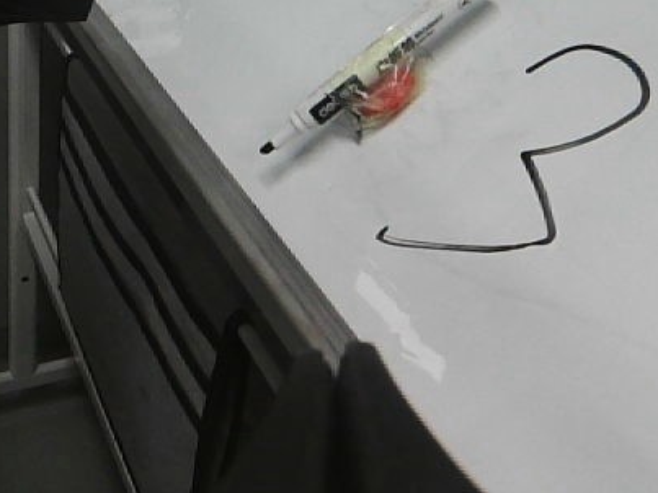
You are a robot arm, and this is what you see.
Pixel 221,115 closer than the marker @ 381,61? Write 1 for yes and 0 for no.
0

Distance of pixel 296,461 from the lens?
8.3 cm.

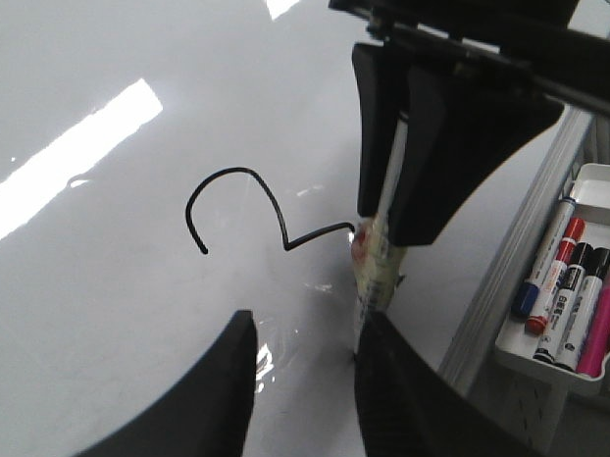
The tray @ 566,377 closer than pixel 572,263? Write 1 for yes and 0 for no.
1

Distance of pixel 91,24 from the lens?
25.8 cm.

